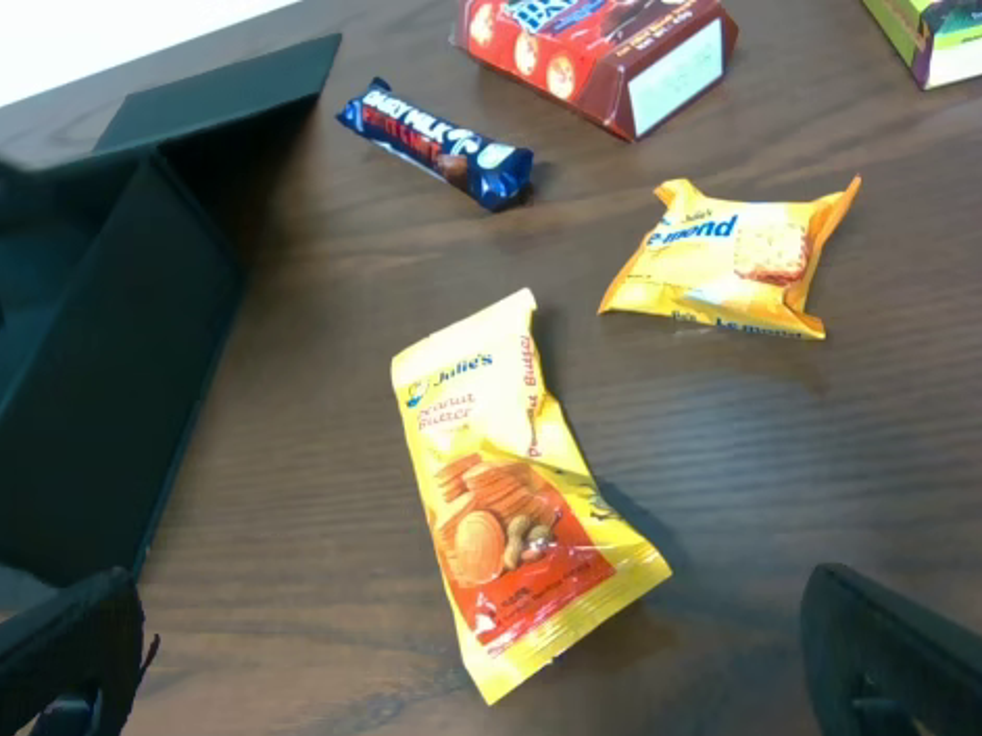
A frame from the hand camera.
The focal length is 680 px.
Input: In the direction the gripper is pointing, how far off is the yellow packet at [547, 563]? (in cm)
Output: 8.1 centimeters.
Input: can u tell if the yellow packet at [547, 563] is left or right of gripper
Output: Right.
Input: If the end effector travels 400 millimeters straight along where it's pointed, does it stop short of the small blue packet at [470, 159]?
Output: No.
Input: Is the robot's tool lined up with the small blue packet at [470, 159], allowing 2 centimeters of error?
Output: No.
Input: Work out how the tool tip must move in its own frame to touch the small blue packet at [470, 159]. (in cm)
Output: 0.3 centimeters to the right, 3.1 centimeters up and 25.4 centimeters forward.
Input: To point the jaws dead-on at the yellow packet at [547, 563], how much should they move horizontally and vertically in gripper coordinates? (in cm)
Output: 2.4 centimeters to the right and 5.9 centimeters down.
